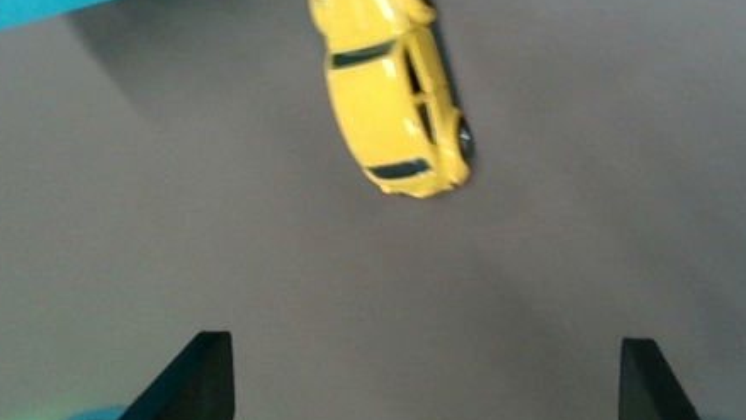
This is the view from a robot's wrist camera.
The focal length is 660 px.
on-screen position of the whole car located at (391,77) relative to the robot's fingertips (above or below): above
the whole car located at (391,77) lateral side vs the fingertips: left
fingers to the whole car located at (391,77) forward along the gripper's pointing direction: 10.2 cm
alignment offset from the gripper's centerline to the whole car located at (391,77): left: 2.0 cm, then up: 7.2 cm
